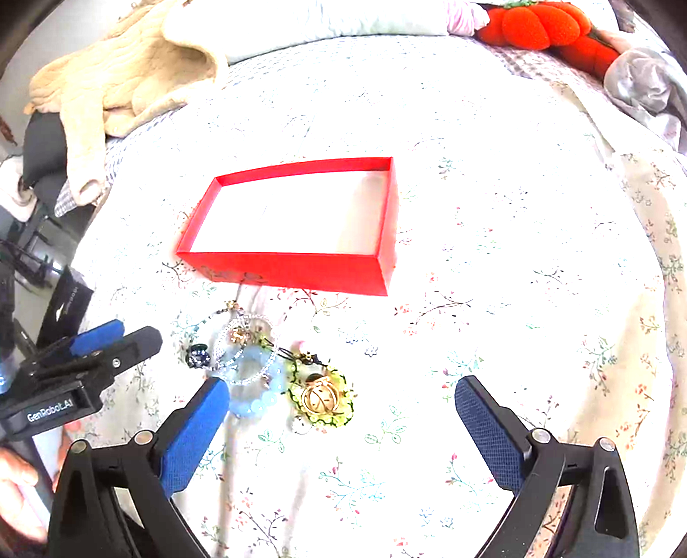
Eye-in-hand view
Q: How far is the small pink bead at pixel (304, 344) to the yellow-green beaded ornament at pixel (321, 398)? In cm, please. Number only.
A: 4.2
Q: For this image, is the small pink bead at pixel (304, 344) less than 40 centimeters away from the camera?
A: Yes
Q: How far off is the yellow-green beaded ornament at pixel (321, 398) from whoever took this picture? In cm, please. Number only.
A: 17.9
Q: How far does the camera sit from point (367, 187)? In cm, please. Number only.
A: 20.5
